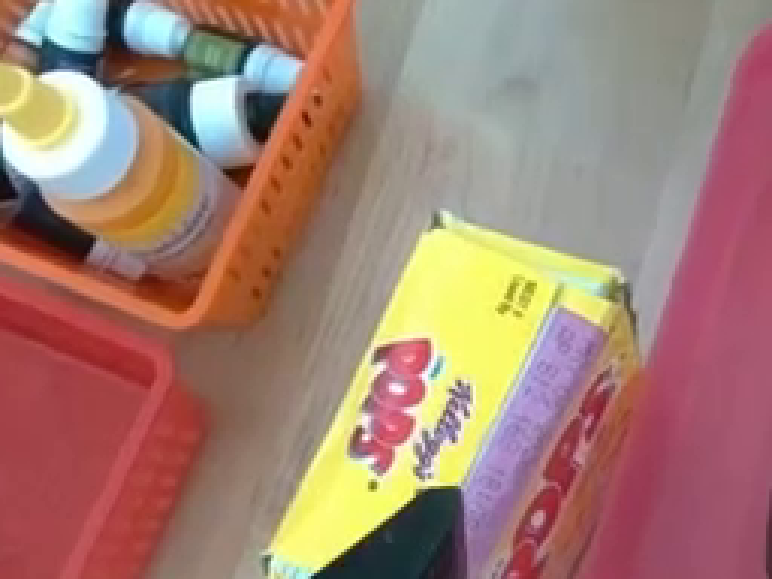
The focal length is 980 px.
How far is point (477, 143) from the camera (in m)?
0.31
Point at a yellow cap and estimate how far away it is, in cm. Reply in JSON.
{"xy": [25, 101], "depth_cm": 20.8}
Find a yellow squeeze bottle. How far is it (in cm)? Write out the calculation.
Pixel: (122, 173)
Edges: (58, 209), (130, 98)
Apparent span = √((130 − 58)² + (209 − 98)²) = 132 px
True span ≈ 3.2 cm
Distance from the camera = focal length × true span ÷ apparent span = 980 × 3.2 ÷ 132 = 23.8 cm
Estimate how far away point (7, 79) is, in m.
0.20
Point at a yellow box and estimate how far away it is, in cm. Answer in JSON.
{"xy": [490, 399], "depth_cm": 16.3}
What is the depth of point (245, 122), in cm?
29.6
